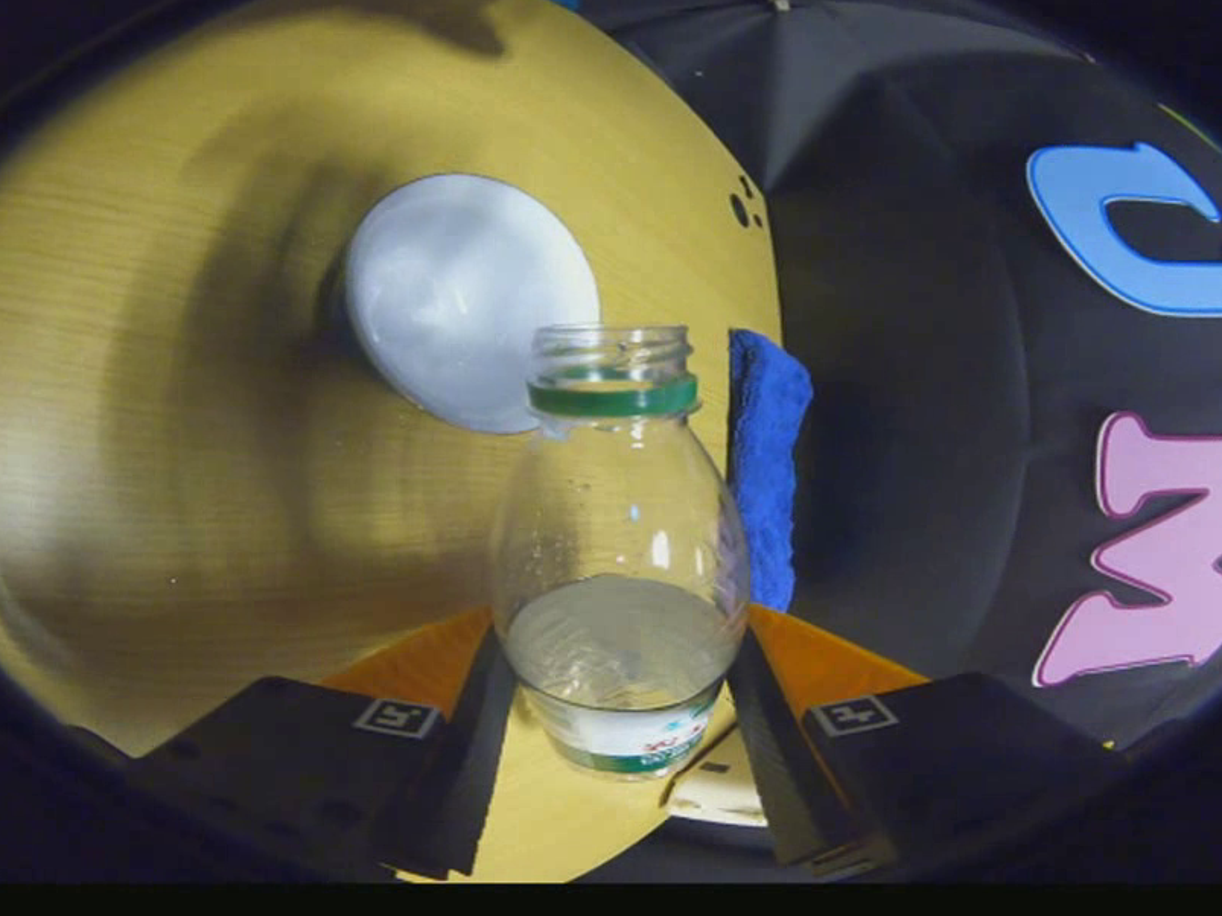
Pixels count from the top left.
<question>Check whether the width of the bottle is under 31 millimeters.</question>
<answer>No</answer>
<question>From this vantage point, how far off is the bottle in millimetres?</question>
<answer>96 millimeters</answer>
